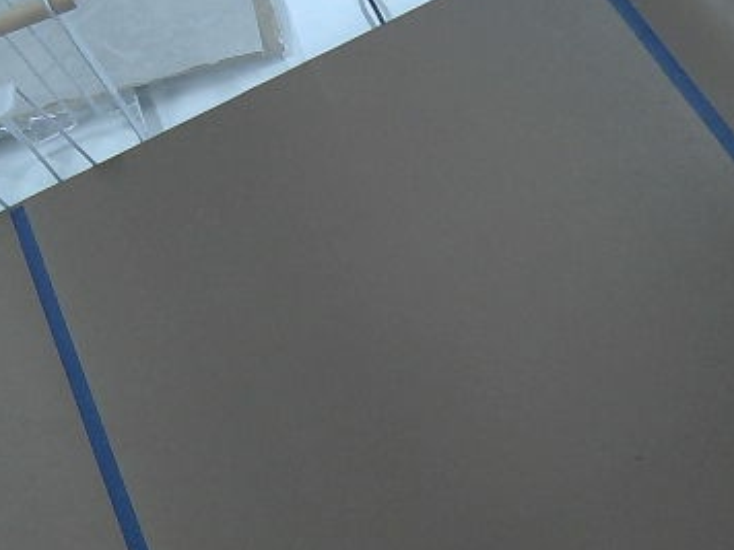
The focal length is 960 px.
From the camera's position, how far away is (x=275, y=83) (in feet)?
2.062

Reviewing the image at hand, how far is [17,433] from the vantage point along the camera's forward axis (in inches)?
21.84

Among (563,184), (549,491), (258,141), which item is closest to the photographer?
(549,491)

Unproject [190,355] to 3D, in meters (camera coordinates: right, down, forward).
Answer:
(-0.102, 0.047, 0.558)

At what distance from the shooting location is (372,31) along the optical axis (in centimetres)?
63.3

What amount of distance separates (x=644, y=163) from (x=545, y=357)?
0.134 meters

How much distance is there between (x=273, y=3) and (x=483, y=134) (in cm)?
28.0

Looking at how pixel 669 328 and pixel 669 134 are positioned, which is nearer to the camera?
pixel 669 328

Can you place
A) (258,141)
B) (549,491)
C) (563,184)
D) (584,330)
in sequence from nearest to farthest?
1. (549,491)
2. (584,330)
3. (563,184)
4. (258,141)

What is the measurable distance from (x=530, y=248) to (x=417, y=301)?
2.85 inches

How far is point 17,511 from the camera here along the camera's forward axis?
1.756ft

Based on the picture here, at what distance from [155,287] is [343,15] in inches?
12.13

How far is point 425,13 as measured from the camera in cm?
63.2

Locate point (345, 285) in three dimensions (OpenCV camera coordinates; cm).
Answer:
(-1.3, 0.6, 56.1)

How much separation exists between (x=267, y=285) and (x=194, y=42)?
0.291 m

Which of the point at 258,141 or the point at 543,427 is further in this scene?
the point at 258,141

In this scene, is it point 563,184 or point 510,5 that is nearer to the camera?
point 563,184

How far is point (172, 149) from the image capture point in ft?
2.033

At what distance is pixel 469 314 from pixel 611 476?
0.119 m

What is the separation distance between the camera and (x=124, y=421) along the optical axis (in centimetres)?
54.8

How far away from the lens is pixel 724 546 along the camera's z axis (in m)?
0.468

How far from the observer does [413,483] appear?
1.663ft

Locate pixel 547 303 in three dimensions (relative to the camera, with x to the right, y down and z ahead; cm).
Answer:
(10.1, 1.6, 53.6)
